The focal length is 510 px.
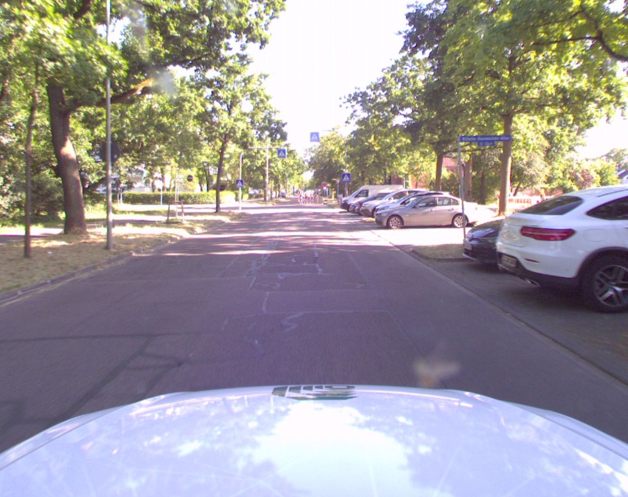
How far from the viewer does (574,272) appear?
662 cm

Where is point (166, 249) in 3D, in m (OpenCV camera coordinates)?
(-4.32, -0.02, 14.94)

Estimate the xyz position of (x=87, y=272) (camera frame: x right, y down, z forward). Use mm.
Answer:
(-4850, 463, 10950)

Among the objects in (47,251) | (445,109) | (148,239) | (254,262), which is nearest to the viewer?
(254,262)

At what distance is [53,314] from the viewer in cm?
695

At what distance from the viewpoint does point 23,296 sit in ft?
27.6

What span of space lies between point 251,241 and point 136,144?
66.0 ft

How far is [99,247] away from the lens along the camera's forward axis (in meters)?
13.6

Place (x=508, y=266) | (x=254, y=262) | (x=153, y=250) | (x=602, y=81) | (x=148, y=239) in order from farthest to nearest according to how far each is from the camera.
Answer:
(x=602, y=81)
(x=148, y=239)
(x=153, y=250)
(x=254, y=262)
(x=508, y=266)

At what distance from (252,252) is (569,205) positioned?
8.35m

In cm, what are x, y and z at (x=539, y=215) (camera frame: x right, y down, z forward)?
(305, -46, 692)

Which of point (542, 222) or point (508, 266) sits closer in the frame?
point (542, 222)

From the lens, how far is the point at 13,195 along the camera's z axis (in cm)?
2361

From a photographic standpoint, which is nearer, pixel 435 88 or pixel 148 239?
pixel 148 239

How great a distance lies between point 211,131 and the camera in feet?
110

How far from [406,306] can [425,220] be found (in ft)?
50.6

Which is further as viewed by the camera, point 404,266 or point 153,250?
point 153,250

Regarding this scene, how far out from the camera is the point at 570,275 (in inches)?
262

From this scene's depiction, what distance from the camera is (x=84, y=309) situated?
7.09 metres

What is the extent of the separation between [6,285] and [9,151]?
17.5m

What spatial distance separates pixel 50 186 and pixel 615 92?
26.6m

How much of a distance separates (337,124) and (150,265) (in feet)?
137

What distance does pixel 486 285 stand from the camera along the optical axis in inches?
339
